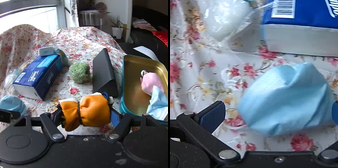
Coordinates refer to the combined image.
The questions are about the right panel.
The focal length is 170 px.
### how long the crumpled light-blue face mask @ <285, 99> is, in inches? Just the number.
3.2

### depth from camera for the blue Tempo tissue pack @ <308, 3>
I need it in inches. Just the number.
6.4

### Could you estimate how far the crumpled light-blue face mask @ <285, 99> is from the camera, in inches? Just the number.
5.0

